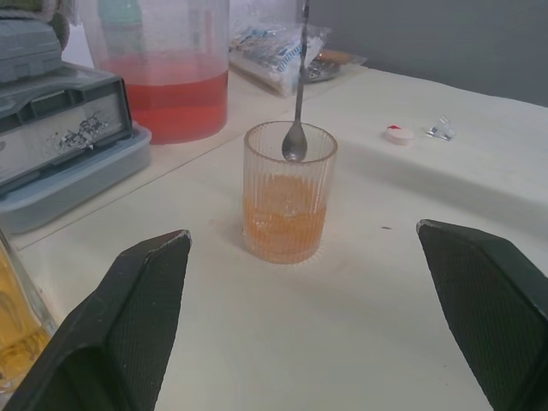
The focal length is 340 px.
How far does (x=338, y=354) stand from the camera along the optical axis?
209 millimetres

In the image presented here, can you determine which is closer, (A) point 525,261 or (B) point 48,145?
(A) point 525,261

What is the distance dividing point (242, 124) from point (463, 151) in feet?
0.994

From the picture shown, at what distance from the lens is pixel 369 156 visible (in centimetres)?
42.7

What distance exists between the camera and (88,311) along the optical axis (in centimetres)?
6.0

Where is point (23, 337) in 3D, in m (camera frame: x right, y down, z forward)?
(-0.125, 0.067, 0.169)

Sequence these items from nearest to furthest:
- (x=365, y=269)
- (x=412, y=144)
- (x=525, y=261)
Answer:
(x=525, y=261)
(x=365, y=269)
(x=412, y=144)

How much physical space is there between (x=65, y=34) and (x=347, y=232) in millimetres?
341

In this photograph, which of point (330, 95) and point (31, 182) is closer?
point (31, 182)

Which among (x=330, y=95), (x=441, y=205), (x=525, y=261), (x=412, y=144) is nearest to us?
(x=525, y=261)

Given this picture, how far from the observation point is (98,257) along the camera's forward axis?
0.894 feet

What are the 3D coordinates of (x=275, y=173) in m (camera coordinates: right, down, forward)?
(0.002, -0.021, 0.230)

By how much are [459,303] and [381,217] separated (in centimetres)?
25.3

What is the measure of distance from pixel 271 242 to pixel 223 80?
0.879 ft

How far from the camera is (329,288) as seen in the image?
9.99 inches

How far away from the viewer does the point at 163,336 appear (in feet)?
0.248

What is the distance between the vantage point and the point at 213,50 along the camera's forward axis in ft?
1.318

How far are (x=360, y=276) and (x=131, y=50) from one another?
32.3cm

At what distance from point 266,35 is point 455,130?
14.74 inches

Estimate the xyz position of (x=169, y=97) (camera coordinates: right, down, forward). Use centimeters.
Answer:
(-11.7, -12.4, 39.0)

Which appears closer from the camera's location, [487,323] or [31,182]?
[487,323]

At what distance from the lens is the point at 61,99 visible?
292 mm

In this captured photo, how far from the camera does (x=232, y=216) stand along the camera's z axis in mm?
320
